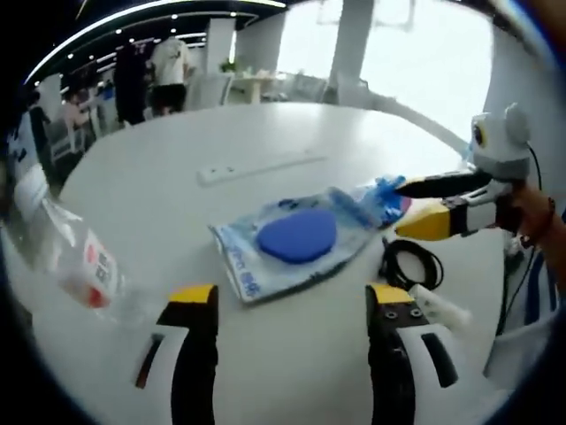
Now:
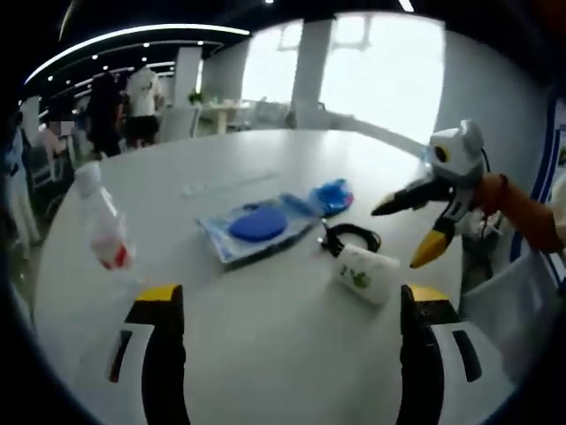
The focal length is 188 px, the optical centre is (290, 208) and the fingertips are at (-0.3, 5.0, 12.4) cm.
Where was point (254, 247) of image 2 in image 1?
[291, 274]
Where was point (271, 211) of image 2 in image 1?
[317, 213]
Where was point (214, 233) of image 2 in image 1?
[233, 248]
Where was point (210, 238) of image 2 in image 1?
[228, 257]
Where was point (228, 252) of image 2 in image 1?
[253, 283]
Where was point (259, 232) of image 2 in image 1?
[300, 247]
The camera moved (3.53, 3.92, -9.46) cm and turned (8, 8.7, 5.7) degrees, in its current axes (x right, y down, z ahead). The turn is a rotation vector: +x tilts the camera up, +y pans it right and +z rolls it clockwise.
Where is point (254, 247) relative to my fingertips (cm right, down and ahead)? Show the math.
Match in image 1: (291, 274)
Lens distortion: small
With the camera's turn undone = (291, 274) rotated by (-8, -8.7, -5.7) degrees = (270, 307)
Parallax in y = 307 - 247 = 60 px
Pixels from centre = 307 - 208 = 99 px
Depth = (focal length × move down - pixels from centre × move ahead) / parallax = (188 × 3.92 - 99 × (-9.46)) / 60 = (736.96 - (-936.54)) / 60 = 1673.5 / 60 = 27.9 cm
Right of the camera ≈ -5.5 cm
Down from the camera ≈ 5.9 cm
From the fingertips = (right, down, depth) - fingertips = (-5.5, 5.9, 27.9) - (-0.3, 5.0, 12.4) = (-5.2, 0.9, 15.5) cm
Between the fingers? no
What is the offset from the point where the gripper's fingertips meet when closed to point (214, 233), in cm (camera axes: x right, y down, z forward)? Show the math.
Match in image 1: (233, 248)
Lens distortion: small
With the camera's turn undone = (233, 248) rotated by (-8, -8.7, -5.7) degrees = (203, 288)
Parallax in y = 288 - 233 = 55 px
Pixels from centre = 288 - 208 = 80 px
Depth = (focal length × move down - pixels from centre × move ahead) / parallax = (188 × 3.92 - 80 × (-9.46)) / 55 = (736.96 - (-756.8)) / 55 = 1493.76 / 55 = 27.2 cm
Right of the camera ≈ -11.7 cm
Down from the camera ≈ 3.8 cm
From the fingertips = (right, down, depth) - fingertips = (-11.7, 3.8, 27.2) - (-0.3, 5.0, 12.4) = (-11.4, -1.2, 14.8) cm
Between the fingers? no
